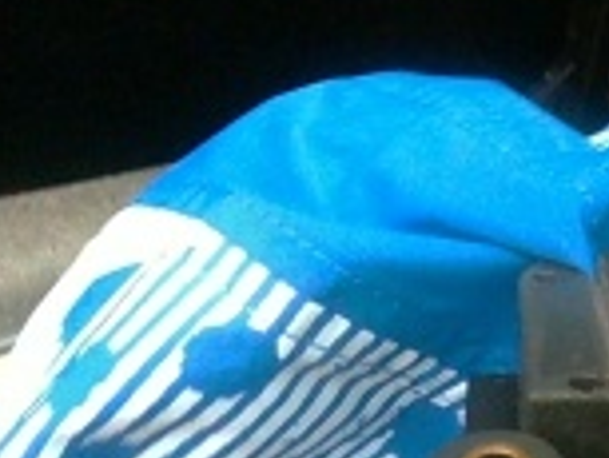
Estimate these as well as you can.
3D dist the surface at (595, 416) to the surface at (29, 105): 4.1 ft
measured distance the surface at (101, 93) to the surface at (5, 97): 0.4 ft
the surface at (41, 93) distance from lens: 4.1 ft
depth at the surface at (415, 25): 4.4 ft
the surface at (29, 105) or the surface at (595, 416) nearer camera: The surface at (595, 416)
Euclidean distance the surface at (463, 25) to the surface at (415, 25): 0.3 ft
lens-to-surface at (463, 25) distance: 4.5 ft
